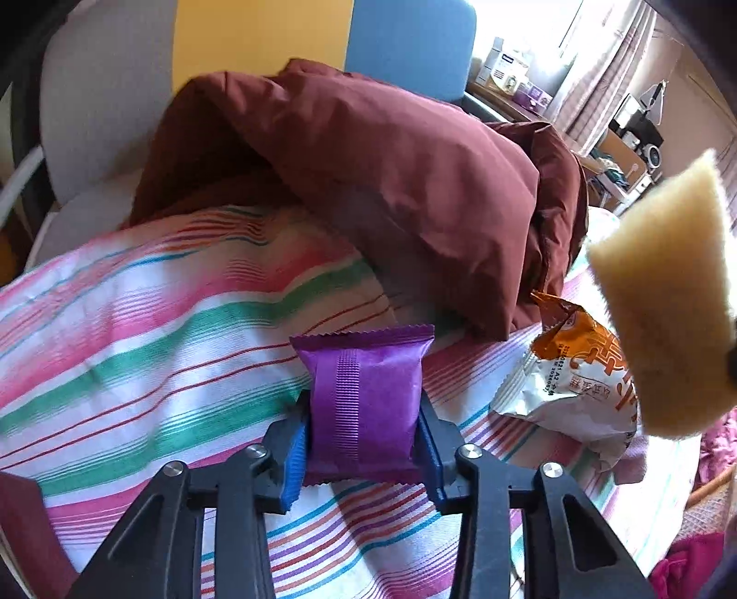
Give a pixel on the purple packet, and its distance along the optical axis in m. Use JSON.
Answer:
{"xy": [369, 406], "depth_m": 0.094}

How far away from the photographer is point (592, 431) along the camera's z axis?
0.108 m

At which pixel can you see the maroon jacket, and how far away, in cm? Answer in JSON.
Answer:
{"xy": [392, 184], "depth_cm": 12.0}

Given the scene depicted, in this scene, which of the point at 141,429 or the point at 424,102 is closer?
the point at 141,429

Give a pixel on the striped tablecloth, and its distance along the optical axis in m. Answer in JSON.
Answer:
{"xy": [138, 360], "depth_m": 0.106}

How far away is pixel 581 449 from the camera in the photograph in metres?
0.134

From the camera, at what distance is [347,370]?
0.320 feet

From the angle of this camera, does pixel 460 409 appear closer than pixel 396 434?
No

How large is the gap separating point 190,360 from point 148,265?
2.72 inches

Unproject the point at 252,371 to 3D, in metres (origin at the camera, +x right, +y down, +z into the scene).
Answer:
(-0.052, 0.025, 0.124)

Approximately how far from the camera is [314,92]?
11.6cm

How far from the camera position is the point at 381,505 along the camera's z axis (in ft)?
0.349

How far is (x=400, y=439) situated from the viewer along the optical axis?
9.1 cm

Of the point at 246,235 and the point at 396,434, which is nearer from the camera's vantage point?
the point at 396,434

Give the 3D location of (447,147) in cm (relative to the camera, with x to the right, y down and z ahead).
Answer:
(4.5, -9.1, 12.7)

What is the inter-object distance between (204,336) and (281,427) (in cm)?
6.7

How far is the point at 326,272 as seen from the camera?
0.159 m

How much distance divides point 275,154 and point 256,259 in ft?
0.198

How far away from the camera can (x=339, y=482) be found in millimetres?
111

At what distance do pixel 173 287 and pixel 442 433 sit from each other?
147 mm
